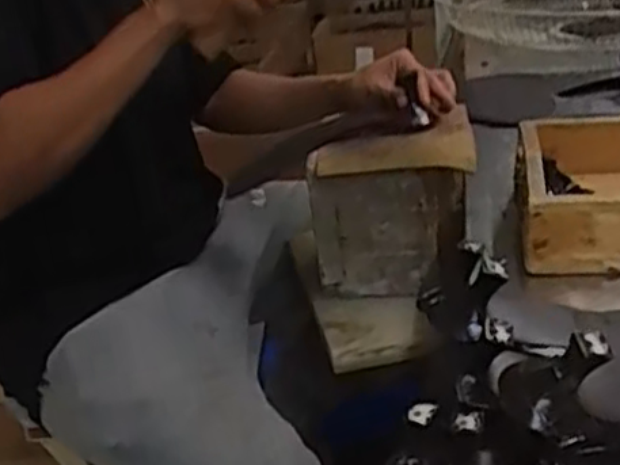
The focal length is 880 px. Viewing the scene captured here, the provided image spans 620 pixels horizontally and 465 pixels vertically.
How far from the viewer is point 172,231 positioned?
106.0cm

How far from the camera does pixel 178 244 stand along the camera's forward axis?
3.548 feet

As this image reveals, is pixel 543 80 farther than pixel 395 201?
Yes

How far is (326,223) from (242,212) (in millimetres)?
324

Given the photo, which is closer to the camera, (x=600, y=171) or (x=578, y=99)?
(x=600, y=171)

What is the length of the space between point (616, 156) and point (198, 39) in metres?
0.389

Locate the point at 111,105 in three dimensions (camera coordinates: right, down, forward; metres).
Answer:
(-0.176, -0.112, 0.786)

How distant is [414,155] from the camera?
2.911 ft

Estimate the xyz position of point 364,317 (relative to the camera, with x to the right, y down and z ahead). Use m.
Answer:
(0.054, 0.087, 0.891)

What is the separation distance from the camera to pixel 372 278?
36.08 inches

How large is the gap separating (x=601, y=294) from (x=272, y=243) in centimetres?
49.1

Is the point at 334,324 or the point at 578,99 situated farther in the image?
the point at 578,99

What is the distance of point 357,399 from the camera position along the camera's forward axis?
1.072 metres

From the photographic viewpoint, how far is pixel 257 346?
1.108 m

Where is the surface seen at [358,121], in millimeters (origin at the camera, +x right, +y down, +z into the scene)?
(49, -113, 932)

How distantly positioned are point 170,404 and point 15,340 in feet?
1.626

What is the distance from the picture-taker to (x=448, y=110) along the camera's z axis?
0.944 m

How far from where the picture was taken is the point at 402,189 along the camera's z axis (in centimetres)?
87.0

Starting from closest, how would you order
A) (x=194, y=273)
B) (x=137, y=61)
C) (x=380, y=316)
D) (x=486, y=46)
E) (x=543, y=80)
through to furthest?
1. (x=137, y=61)
2. (x=380, y=316)
3. (x=194, y=273)
4. (x=543, y=80)
5. (x=486, y=46)

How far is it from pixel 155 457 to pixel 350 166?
0.335m

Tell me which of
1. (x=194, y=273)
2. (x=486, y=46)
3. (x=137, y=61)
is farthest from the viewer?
(x=486, y=46)

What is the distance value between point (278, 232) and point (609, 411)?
699 millimetres

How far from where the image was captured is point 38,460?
1.896 metres
